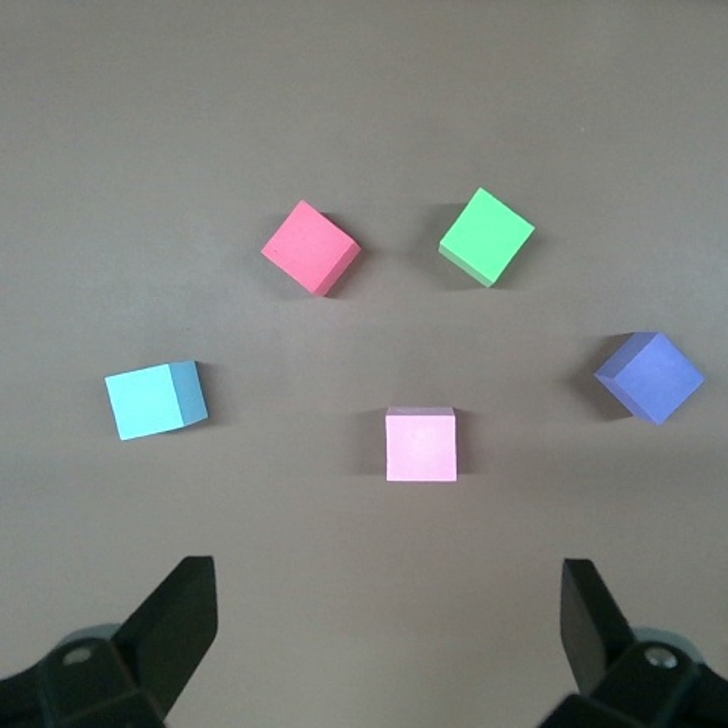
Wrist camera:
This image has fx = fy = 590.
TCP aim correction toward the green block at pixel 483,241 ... right by 2 inches, up by 6 inches
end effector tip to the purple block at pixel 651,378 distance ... 17 inches
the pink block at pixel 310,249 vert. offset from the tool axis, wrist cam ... up by 5 inches
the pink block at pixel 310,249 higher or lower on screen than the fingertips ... higher
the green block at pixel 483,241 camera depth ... 20 inches
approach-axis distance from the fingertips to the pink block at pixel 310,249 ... 14 inches
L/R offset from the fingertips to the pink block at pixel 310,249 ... left by 4 inches
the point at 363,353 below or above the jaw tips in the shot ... above
